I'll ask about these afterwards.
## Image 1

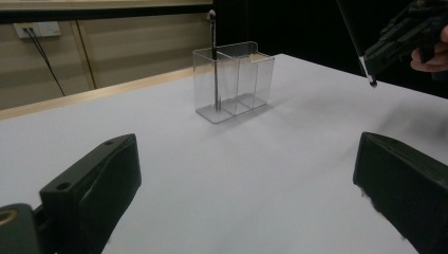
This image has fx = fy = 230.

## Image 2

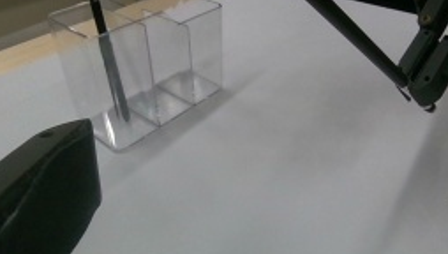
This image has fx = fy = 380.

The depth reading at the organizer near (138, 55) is 278 millimetres.
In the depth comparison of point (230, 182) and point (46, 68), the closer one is point (230, 182).
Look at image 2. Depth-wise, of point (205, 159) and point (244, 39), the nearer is point (205, 159).
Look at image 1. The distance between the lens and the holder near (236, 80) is 342 millimetres.
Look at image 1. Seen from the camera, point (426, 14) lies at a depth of 274 millimetres.
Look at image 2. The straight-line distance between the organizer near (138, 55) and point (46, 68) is 188 millimetres.
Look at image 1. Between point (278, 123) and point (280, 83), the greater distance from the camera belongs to point (280, 83).
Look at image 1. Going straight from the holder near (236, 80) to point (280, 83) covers 205 millimetres.
